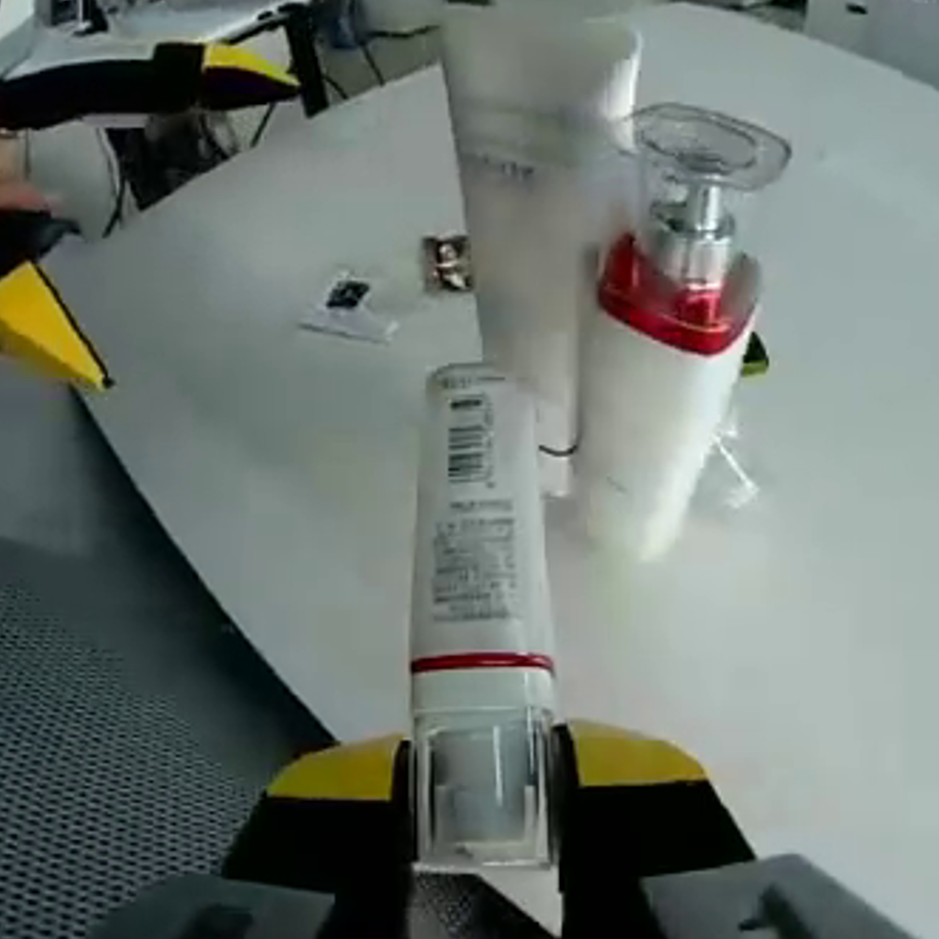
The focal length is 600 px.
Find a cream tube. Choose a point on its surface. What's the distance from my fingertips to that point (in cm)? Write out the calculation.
Where the fingertips would meet: at (538, 709), depth ~ 12.8 cm
Cream tube: at (483, 668), depth ~ 10.8 cm
Forward = object depth - fingertip depth = 10.8 - 12.8 = -2.0 cm
Right of the fingertips ~ -1.2 cm
Down from the fingertips ~ -1.7 cm
Distance = sqrt(forward**2 + right**2 + down**2) = sqrt((-2.0)**2 + (-1.2)**2 + (-1.7)**2) = 2.9 cm
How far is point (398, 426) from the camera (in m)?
0.281
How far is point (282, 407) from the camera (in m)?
0.295
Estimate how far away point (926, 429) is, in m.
0.257
